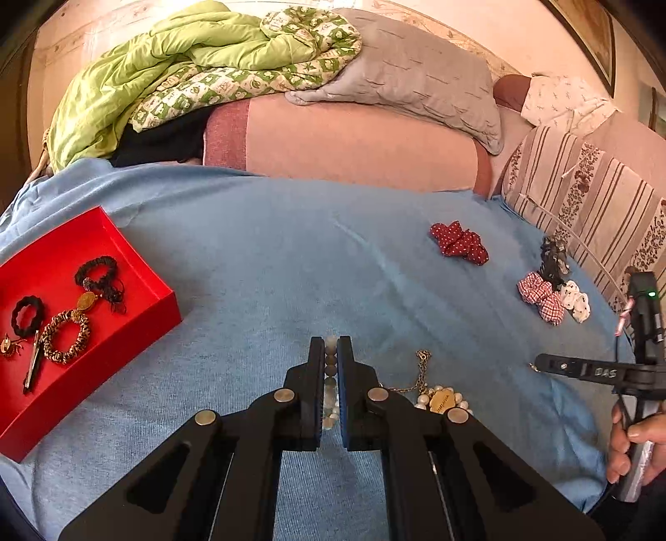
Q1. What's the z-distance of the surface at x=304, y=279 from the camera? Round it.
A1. 0.26 m

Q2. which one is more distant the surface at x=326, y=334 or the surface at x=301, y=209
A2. The surface at x=301, y=209

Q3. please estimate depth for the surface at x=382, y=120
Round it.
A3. 0.51 m

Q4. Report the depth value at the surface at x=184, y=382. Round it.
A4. 0.15 m

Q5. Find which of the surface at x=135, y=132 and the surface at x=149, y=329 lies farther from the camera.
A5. The surface at x=135, y=132

